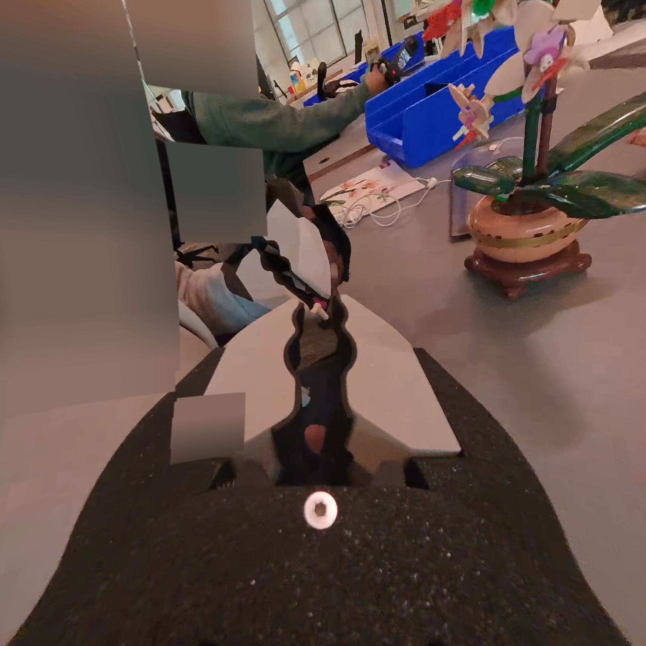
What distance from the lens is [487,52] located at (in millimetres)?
572

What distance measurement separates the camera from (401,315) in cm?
28.8

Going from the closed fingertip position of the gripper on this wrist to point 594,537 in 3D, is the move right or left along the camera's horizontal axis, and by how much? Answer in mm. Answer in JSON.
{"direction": "right", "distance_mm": 137}

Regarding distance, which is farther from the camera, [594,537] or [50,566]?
[50,566]

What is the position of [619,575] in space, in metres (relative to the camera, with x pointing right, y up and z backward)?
(0.137, -0.117, -0.125)

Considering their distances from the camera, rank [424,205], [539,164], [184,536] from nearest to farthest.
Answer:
[184,536] < [539,164] < [424,205]

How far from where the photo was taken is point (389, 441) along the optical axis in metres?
0.065

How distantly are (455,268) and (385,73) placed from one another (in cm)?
97.8

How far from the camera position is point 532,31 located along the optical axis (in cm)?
13.2

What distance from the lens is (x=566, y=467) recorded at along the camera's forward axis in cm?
15.7

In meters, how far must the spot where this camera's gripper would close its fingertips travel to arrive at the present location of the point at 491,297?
0.198

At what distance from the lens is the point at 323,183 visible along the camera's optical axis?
687mm

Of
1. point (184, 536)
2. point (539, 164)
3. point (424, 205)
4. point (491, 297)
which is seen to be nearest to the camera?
point (184, 536)

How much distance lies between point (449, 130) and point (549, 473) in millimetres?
550

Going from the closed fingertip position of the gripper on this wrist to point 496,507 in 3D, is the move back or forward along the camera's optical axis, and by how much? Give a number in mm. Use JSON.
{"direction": "back", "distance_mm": 90}

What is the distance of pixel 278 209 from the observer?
0.186 metres

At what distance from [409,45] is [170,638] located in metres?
1.395

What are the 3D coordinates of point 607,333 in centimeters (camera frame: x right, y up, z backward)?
(20.5, -0.7, -19.6)

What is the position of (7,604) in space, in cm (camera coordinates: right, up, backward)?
(-17.2, -15.4, -14.8)

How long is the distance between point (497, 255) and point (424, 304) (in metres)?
0.078

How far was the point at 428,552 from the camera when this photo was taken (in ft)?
0.145

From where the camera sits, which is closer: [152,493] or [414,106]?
[152,493]

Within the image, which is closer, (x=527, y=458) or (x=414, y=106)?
(x=527, y=458)

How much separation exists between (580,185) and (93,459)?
362 millimetres

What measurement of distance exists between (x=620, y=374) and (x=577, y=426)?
4.8cm

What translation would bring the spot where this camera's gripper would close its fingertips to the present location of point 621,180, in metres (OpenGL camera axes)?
(0.161, 0.065, -0.002)

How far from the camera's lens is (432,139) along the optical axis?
1.601ft
